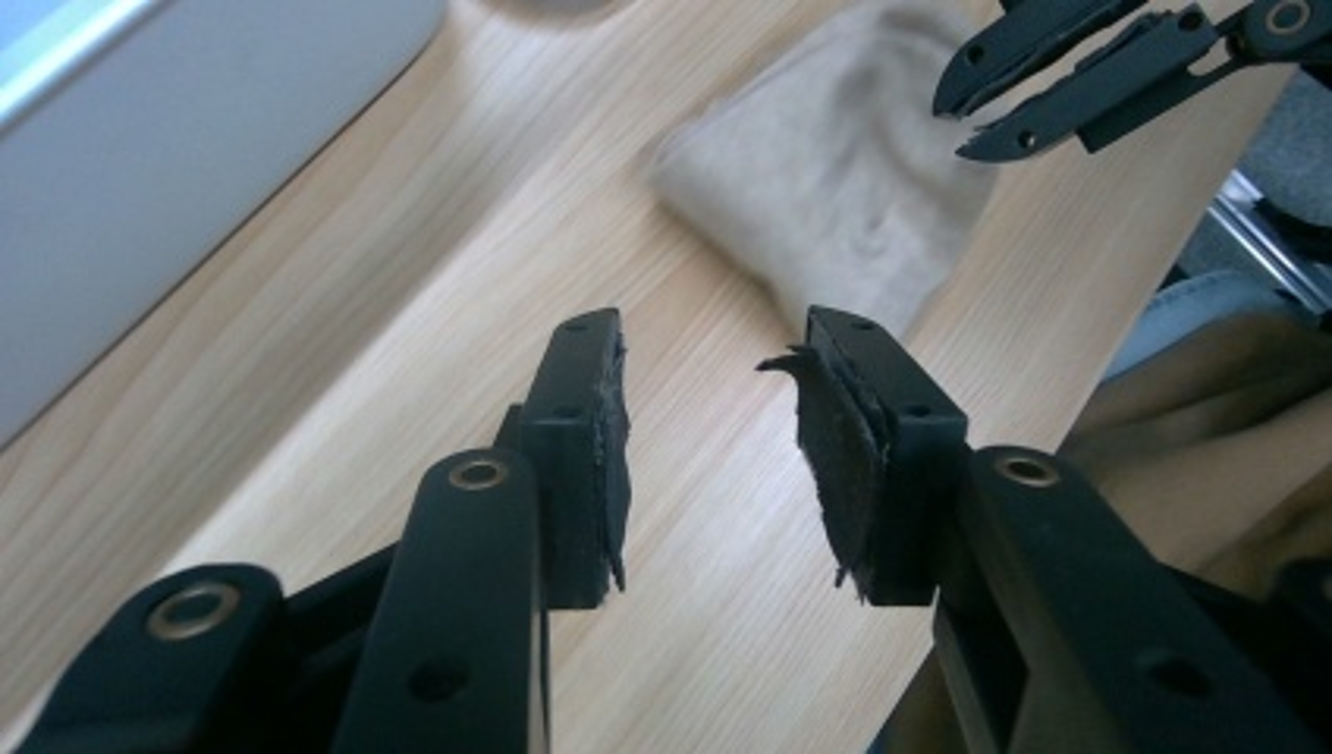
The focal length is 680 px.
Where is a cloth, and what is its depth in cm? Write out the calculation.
Pixel: (812, 174)
Opposite edges: (774, 68), (959, 252)
Apparent size = √((959 − 774)² + (252 − 68)²) = 261 px
Actual size ≈ 8.3 cm
Depth = focal length × actual size / apparent size = 680 × 8.3 / 261 = 21.6 cm
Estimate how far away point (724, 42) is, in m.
0.215
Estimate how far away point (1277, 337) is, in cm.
28.9
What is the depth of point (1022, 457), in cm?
7.8
